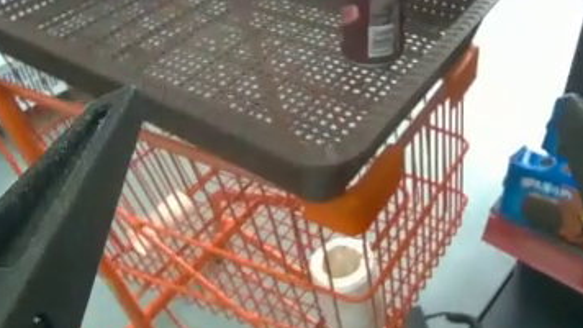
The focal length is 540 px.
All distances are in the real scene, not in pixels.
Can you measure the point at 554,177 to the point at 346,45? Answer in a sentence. The Euclidean distance from the point at 554,177 to the point at 346,45 measures 0.337 m.
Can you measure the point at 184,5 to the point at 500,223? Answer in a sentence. The Euclidean distance from the point at 184,5 to the point at 500,223 measures 0.494 m.
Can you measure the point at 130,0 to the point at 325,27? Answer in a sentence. The Euclidean distance from the point at 130,0 to the point at 325,27 measures 0.249 m.
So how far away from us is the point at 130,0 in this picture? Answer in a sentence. From where the picture was taken, the point at 130,0 is about 0.646 m away.
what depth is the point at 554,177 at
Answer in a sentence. The range from the camera to the point at 554,177 is 0.652 m.
